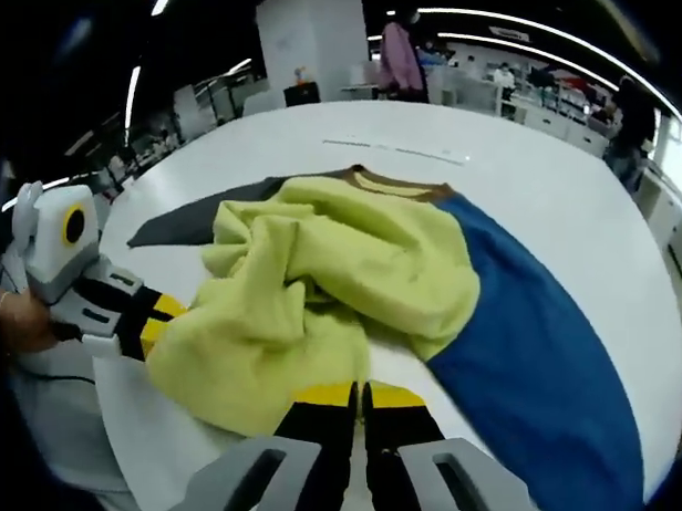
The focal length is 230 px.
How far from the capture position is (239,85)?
316.8 cm

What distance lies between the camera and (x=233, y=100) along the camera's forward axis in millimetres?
3428

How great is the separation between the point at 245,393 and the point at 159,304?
102mm

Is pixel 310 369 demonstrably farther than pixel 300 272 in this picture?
No

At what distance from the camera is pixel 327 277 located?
15.0 centimetres

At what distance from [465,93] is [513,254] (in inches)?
85.07

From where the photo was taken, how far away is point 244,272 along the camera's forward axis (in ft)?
0.429

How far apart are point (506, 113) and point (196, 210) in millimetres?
2261

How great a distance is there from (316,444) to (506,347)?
125mm

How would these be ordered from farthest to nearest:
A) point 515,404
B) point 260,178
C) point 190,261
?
1. point 260,178
2. point 190,261
3. point 515,404

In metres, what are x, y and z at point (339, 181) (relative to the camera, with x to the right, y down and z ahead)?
(-0.002, -0.082, 0.252)

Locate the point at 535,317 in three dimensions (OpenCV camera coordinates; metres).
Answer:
(0.134, 0.041, 0.117)

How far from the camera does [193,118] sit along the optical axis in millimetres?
3387

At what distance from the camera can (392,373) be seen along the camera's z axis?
0.123 metres

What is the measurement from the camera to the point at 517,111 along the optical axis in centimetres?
128.0

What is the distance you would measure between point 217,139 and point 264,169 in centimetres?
75.1

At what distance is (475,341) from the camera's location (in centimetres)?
11.9

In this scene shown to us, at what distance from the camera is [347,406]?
0.074 meters

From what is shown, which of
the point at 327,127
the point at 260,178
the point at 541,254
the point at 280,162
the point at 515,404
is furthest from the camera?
the point at 327,127

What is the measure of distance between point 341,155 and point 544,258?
1.070ft

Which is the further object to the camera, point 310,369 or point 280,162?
point 280,162

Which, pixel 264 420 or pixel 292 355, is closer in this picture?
pixel 264 420

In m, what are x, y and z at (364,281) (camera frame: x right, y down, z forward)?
(0.014, 0.016, 0.138)
